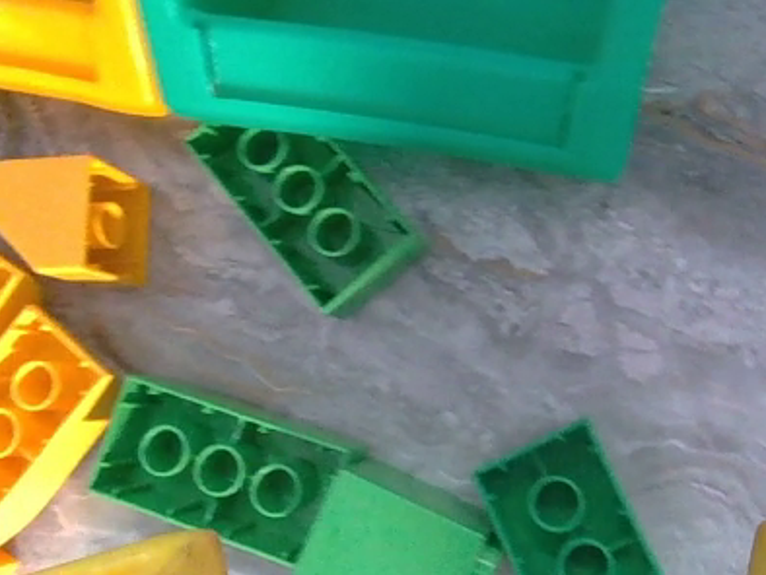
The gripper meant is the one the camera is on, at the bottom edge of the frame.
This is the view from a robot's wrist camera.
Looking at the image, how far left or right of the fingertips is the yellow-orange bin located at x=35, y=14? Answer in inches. Left: 4.5 in
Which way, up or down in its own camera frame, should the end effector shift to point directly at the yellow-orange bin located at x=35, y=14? Up
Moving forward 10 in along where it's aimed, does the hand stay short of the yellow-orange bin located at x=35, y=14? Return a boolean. False
